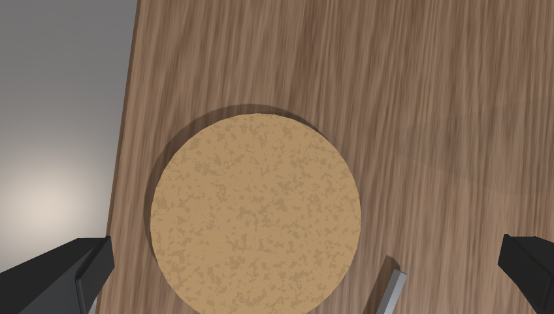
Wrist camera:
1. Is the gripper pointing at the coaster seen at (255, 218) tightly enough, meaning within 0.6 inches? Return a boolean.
False
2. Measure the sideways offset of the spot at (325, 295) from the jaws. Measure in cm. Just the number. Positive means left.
-1.7
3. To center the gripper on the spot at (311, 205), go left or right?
right
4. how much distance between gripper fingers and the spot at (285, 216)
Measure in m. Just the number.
0.091
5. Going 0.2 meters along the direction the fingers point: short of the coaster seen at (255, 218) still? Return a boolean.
False
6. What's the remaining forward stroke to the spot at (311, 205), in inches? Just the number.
3.4
